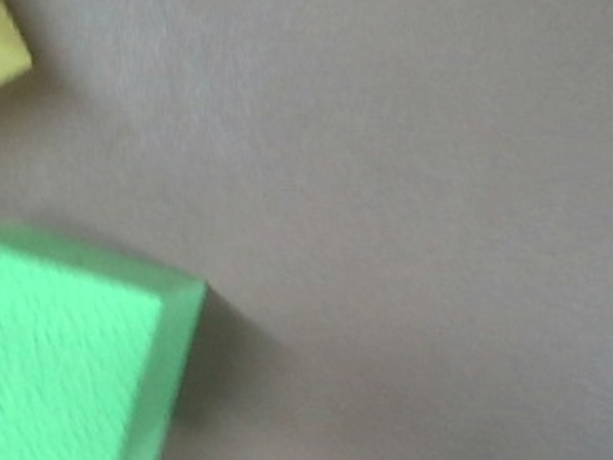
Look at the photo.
1. Estimate the camera's range to the spot at pixel (387, 215). I need it in centimetres. Answer in a sentence.
The spot at pixel (387, 215) has a depth from the camera of 23.6 cm.
2. Need the farther of the spot at pixel (336, 284) and the green block near (36, 381) from the camera. Answer in a sentence.
For the spot at pixel (336, 284) versus the green block near (36, 381), the deeper object is the spot at pixel (336, 284).
3. depth from camera for the spot at pixel (133, 429)
I need it in centimetres. Answer in a sentence.
The camera sees the spot at pixel (133, 429) at a depth of 18.8 cm.
